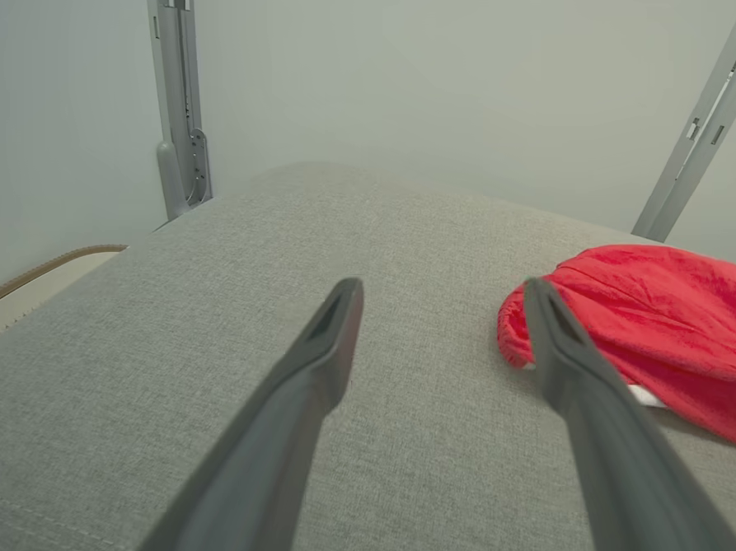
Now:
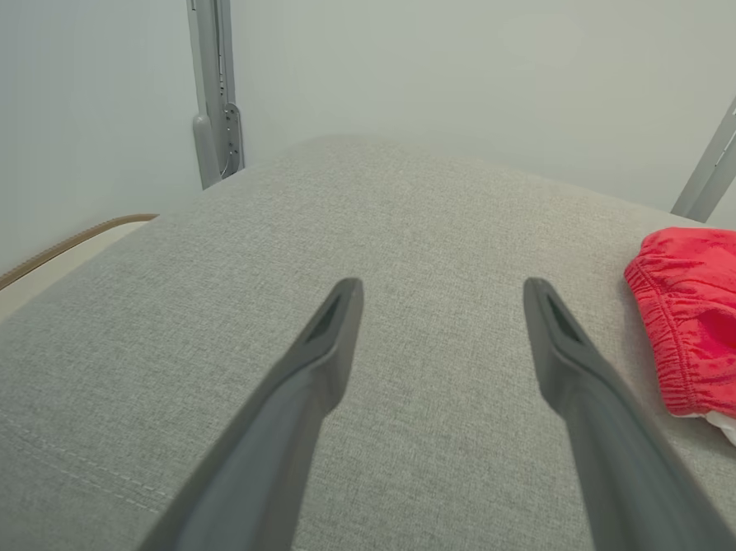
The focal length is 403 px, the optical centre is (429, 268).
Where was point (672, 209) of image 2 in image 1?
[633, 230]
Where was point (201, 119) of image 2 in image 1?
[165, 146]
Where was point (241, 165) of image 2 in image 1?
[207, 192]
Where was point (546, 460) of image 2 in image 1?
[509, 492]
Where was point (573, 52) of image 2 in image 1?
[533, 80]
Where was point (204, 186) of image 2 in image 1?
[168, 218]
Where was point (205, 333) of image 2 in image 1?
[165, 379]
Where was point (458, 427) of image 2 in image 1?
[422, 464]
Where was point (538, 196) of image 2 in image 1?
[502, 222]
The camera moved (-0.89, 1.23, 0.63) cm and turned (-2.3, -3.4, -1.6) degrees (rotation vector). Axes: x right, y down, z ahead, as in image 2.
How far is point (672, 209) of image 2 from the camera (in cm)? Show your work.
Same point in image 1: (633, 230)
Lens distortion: small
With the camera's turn undone = (633, 230) rotated by (2.3, 3.4, 1.6) degrees = (666, 218)
Shift in y = 218 − 209 = 9 px, too small to triangulate
Depth by eye ≈ 79.6 cm
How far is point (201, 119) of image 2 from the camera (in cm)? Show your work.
Same point in image 1: (165, 146)
Lens distortion: small
With the camera's turn undone = (165, 146) rotated by (2.3, 3.4, 1.6) degrees = (198, 126)
Shift in y = 126 − 119 = 7 px, too small to triangulate
Depth by eye ≈ 77.2 cm
